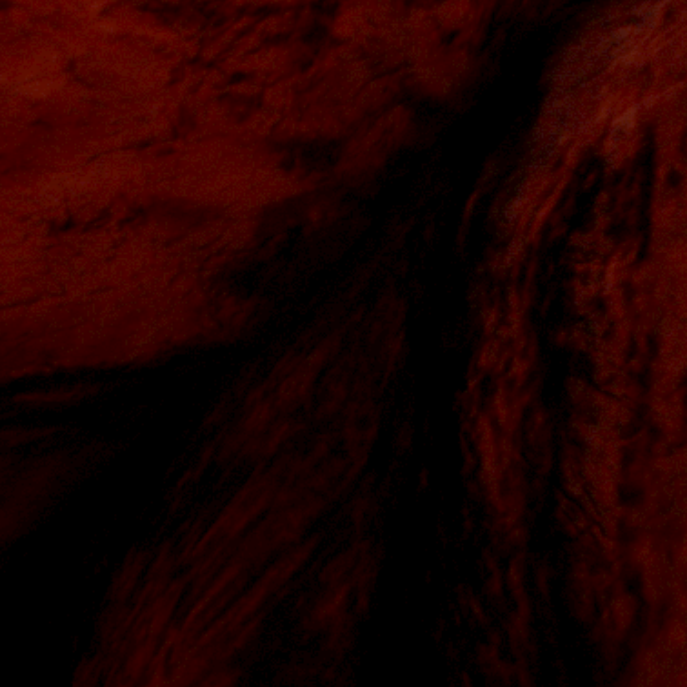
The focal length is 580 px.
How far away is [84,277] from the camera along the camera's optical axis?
2.57 m

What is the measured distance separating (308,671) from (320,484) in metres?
0.66

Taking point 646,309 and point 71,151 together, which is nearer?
point 646,309

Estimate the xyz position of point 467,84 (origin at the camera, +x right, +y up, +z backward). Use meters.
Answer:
(0.66, 1.36, -2.87)

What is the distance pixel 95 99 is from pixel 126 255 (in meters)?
0.71

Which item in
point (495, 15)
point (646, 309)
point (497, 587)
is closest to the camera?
point (646, 309)

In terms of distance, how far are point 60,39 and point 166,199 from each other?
75cm

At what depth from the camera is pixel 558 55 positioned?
2.78 metres

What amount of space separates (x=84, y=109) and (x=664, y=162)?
207cm

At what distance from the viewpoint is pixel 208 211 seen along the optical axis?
8.58ft

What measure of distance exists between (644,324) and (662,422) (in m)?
0.29

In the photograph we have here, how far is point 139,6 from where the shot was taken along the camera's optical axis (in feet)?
6.10

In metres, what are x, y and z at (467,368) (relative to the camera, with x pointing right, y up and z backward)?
(0.46, -0.08, -2.13)

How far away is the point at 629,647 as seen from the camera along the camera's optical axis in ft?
4.46

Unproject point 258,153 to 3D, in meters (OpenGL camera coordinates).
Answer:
(-0.37, 0.85, -2.52)

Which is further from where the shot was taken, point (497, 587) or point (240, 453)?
point (240, 453)

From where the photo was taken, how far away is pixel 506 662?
5.71ft

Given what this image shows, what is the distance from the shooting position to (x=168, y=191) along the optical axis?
96.9 inches

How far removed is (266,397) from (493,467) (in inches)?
54.5

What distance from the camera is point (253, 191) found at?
2.65 meters

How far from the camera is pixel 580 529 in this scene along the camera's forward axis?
1567 millimetres

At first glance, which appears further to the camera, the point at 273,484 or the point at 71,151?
the point at 273,484

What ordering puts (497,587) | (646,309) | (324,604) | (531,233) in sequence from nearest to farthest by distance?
1. (646,309)
2. (497,587)
3. (531,233)
4. (324,604)
